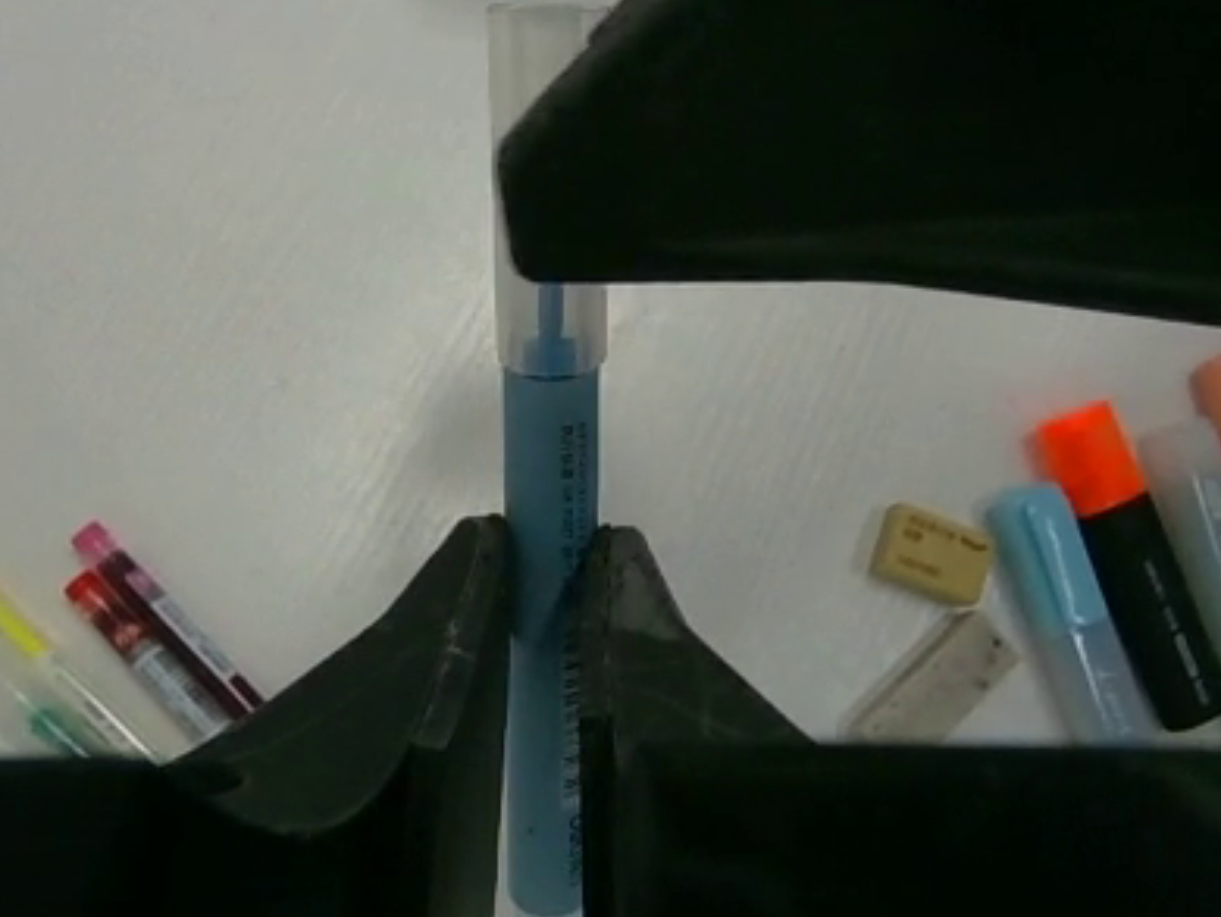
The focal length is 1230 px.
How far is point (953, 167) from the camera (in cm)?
8.3
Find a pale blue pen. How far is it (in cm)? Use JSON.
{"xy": [546, 323], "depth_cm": 12.8}
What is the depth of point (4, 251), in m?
0.351
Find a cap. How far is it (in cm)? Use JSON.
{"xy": [1081, 445], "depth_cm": 38.2}
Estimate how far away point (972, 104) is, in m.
0.080
